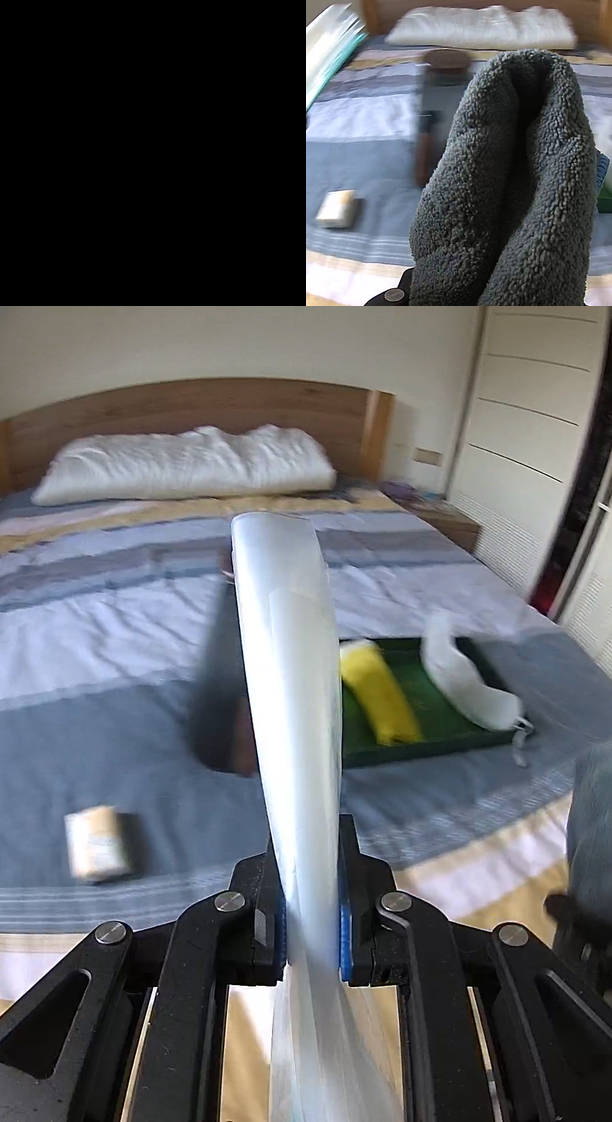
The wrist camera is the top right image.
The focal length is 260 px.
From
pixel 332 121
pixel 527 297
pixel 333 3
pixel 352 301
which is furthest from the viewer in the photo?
pixel 333 3

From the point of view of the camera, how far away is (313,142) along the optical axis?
679 millimetres

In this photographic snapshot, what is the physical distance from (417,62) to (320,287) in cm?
122.6

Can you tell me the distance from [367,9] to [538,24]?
133.5cm

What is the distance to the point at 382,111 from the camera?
808 mm

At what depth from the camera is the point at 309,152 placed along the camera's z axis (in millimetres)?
630

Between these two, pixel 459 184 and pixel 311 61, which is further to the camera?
pixel 311 61

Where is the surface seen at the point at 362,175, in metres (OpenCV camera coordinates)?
(-0.204, 0.044, 0.526)

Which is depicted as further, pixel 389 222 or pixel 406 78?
pixel 406 78

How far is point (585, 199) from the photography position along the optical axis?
5.9 cm

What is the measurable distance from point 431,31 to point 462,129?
1.545 meters

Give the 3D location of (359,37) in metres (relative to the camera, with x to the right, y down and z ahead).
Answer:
(-0.107, -0.126, 0.249)

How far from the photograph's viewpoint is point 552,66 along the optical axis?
2.79 inches

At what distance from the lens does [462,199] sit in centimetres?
6.6

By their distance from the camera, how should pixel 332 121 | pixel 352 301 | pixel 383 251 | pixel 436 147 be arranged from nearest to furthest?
pixel 352 301 → pixel 383 251 → pixel 436 147 → pixel 332 121

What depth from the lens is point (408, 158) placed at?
0.565 metres

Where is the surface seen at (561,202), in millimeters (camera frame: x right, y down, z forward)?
(25, 12, 59)

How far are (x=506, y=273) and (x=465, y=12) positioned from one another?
5.511ft

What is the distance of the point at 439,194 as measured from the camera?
0.069 meters

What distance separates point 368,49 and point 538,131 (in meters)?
1.776

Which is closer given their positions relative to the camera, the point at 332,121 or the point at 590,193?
the point at 590,193

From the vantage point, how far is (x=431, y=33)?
143.4cm
